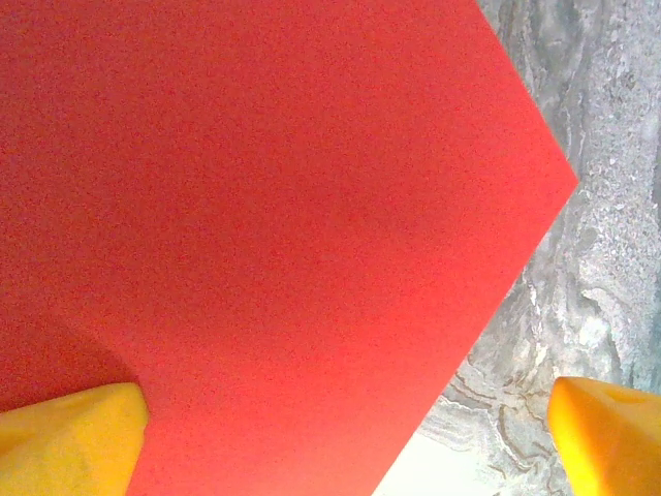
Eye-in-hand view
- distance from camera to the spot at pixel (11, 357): 79 millimetres.
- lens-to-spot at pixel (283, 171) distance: 95 millimetres.
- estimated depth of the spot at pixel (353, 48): 96 millimetres.
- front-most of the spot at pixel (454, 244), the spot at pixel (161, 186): The spot at pixel (161, 186).
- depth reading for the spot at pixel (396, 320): 124 millimetres.
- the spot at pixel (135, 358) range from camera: 91 millimetres.
